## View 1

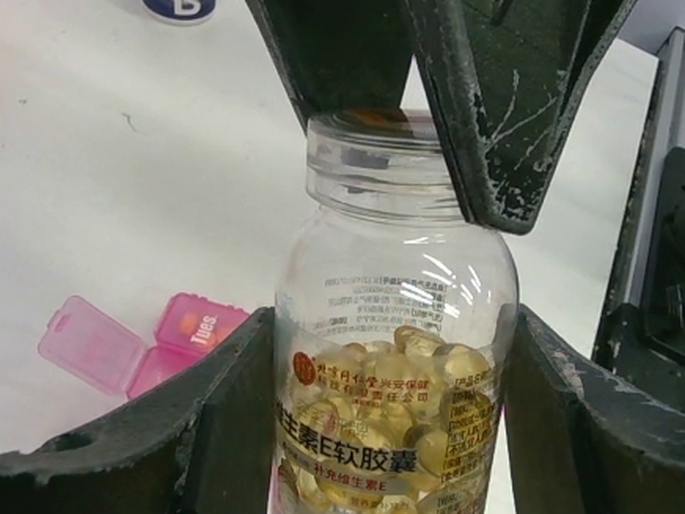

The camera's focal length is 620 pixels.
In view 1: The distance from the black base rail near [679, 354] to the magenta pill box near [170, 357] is 0.280 m.
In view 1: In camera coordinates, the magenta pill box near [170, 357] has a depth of 0.277 m.
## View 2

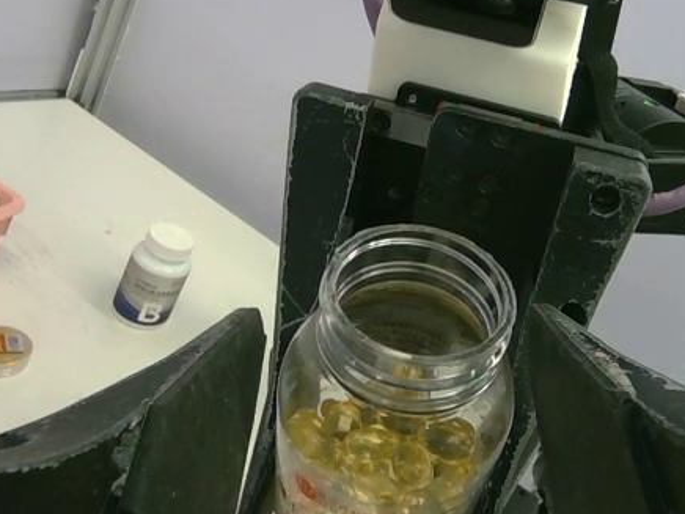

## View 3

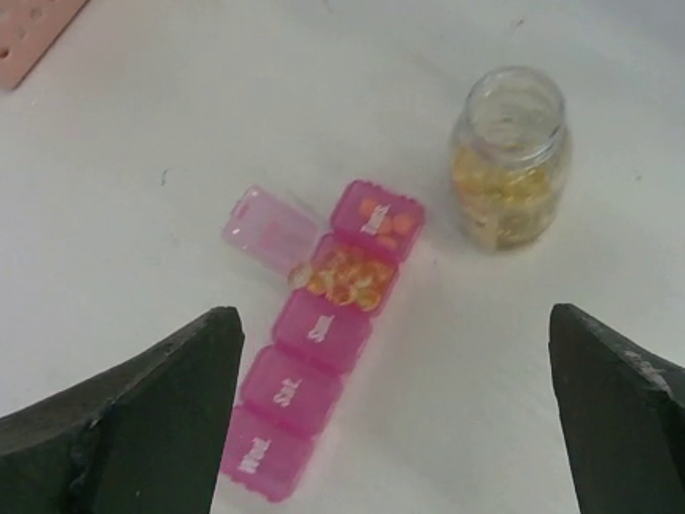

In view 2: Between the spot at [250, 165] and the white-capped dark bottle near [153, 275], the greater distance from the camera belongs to the spot at [250, 165].
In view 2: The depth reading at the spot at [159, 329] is 0.569 m.
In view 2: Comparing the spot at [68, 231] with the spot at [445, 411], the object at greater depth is the spot at [68, 231].
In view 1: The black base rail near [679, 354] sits 0.343 m from the camera.
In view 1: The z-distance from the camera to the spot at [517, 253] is 0.377 m.
